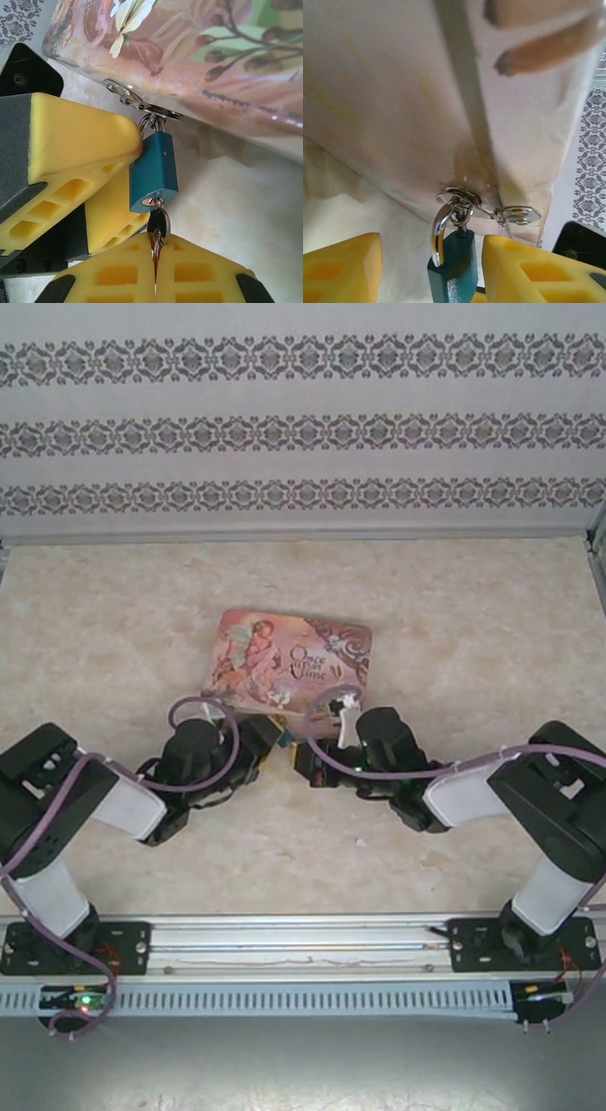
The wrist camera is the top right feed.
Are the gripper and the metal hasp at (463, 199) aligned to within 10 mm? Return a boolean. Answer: false
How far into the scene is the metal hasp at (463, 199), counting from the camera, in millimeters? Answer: 89
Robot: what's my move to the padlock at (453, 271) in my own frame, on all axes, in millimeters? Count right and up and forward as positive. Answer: (8, -3, -8)
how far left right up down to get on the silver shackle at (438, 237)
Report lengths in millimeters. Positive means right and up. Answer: (2, 8)
